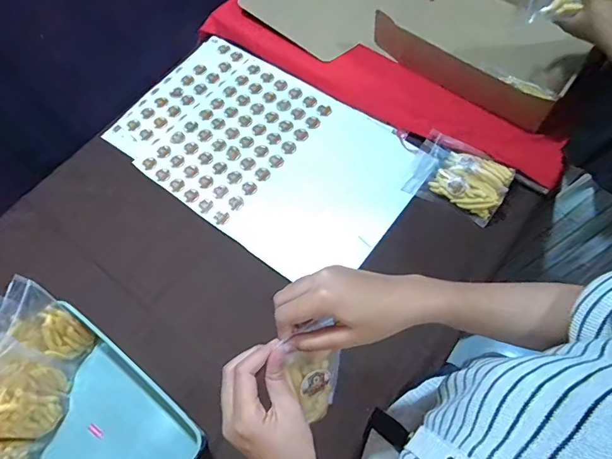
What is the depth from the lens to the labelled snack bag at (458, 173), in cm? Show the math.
Edge pixels: (415, 157), (504, 199)
True span across the view ≈ 18.0 cm
Span in pixels = √((504 - 415)² + (199 - 157)²) = 98 px
Focal length ≈ 420 px
Distance = focal length · true span / span in pixels = 420 · 18.0 / 98 = 77.1 cm
